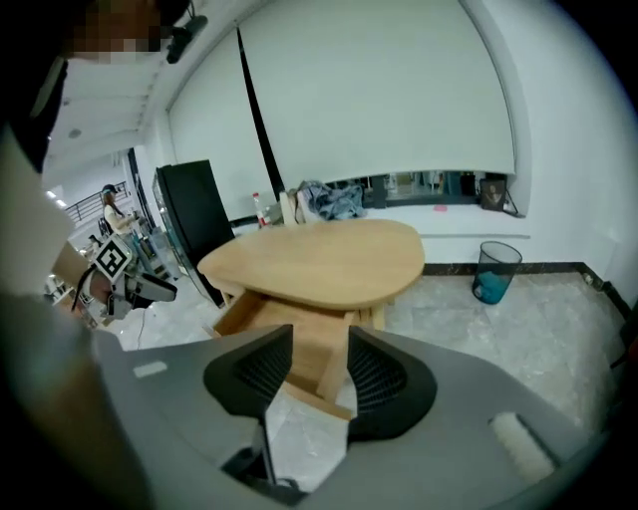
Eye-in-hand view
Prompt: What is the direct line distance between the point at [267, 287] and the point at [299, 163]? Answer in mm. Use a full sentence.
Response: The vector from the point at [267, 287] to the point at [299, 163] has a length of 1072 millimetres.

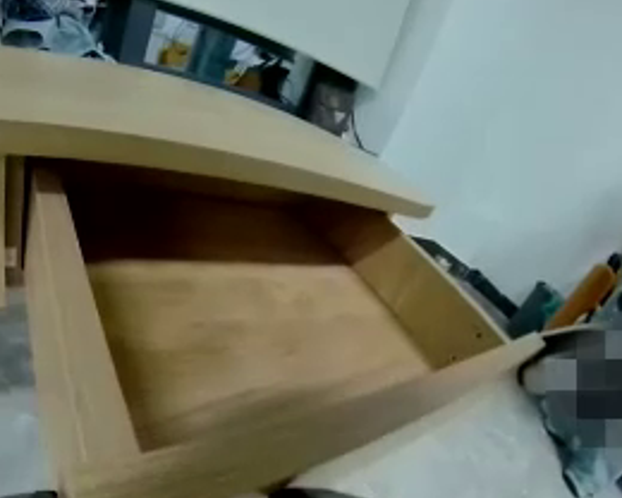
Prompt: What is the direct line distance between the point at [391, 144] and the point at [465, 276]? Answer in mm. Use a full sentence.
Response: The vector from the point at [391, 144] to the point at [465, 276] has a length of 1014 millimetres.

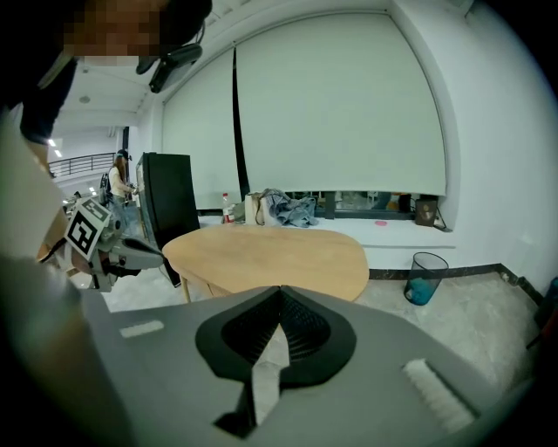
Prompt: What is the direct line distance between the point at [264, 206] and the point at [276, 144]? Answer in mm. Use a full sentence.
Response: The vector from the point at [264, 206] to the point at [276, 144] has a length of 580 millimetres.

